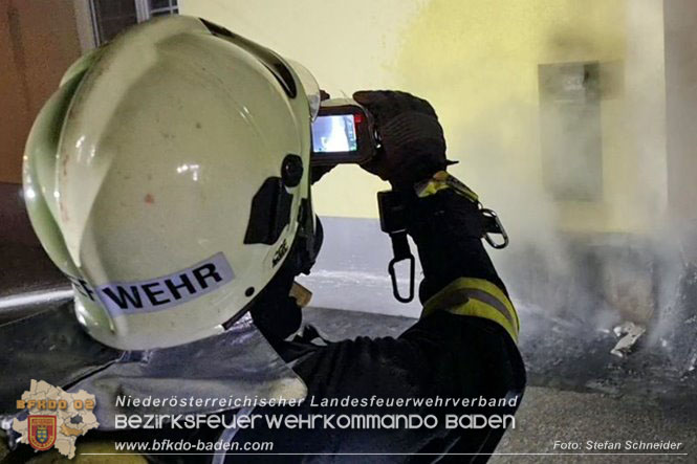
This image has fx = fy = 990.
The distance from the camera to the camera display screen comes out to 1309mm.
Relative to the camera, the thermal imaging camera sits at a depth of 1306mm.
Ranking the black glove at (404,137) and point (75,360) by depth, the farther comes out as the black glove at (404,137).
Along the camera's viewing axis, the yellow reflective stripe on sleeve at (476,303) is 1188mm out.
In this image, the depth of point (347,379) is roughly 1107mm.
